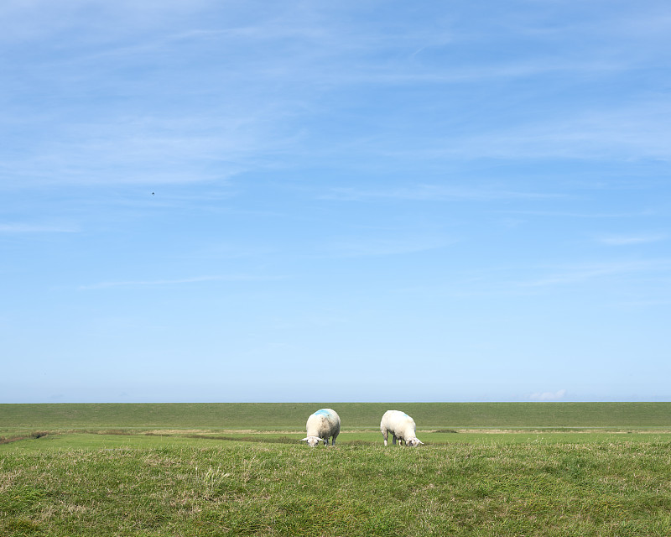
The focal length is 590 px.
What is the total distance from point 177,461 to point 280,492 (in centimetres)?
363

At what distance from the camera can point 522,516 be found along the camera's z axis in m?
14.1

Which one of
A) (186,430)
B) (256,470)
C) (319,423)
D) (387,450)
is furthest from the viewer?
(186,430)

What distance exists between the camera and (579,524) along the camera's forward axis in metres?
13.9

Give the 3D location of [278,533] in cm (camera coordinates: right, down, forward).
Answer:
(-126, 579, 1301)

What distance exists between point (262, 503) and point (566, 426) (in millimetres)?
60137

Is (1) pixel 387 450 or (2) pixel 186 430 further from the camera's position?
(2) pixel 186 430

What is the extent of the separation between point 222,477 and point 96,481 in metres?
3.16

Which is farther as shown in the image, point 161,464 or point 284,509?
point 161,464

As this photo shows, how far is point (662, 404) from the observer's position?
7862cm

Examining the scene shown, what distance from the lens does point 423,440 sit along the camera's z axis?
124ft

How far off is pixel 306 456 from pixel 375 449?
10.7 ft

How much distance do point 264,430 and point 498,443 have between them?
38418 millimetres

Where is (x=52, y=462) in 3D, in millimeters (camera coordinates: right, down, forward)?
(-7952, 5454, 16688)

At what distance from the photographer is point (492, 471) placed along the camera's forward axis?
16.8 metres

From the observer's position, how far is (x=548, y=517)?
14195 mm

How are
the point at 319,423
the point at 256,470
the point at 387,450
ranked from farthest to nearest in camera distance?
the point at 319,423 > the point at 387,450 > the point at 256,470

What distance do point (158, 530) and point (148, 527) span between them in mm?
377

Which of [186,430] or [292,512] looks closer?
[292,512]

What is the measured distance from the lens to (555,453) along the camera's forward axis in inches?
770

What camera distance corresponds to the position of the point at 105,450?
19.1 meters

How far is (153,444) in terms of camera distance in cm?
2695

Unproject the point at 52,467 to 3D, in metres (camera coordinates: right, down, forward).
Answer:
(-7.62, 5.37, 16.00)
